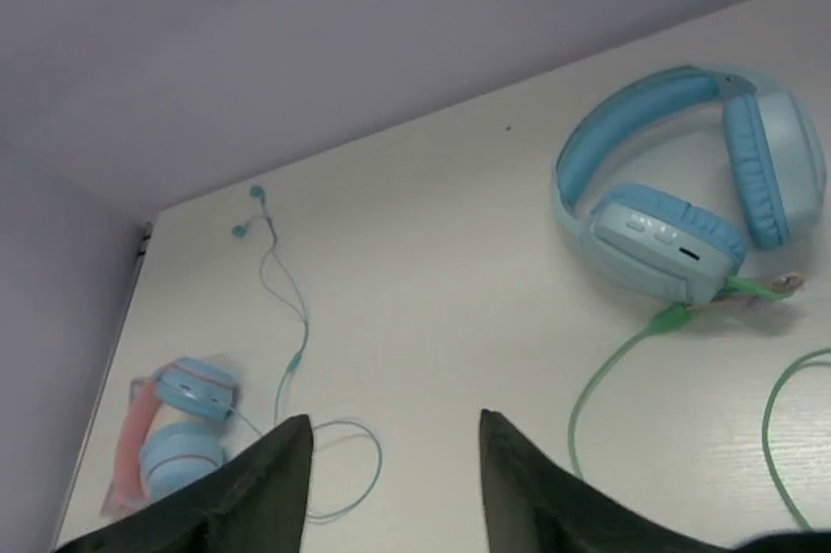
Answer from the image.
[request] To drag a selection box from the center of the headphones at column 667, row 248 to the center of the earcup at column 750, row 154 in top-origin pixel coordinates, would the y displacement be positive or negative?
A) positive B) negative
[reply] B)
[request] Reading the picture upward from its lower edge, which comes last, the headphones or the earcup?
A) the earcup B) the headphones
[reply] A)
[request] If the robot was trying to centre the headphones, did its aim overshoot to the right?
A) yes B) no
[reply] B)
